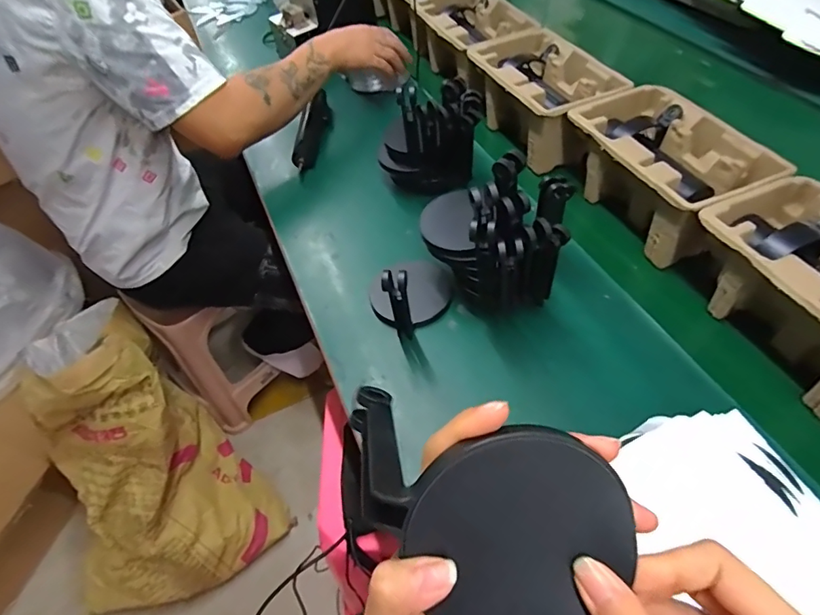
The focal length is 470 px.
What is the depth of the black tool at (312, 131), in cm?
81.3
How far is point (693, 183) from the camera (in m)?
0.546
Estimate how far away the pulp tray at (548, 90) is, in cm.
73.1
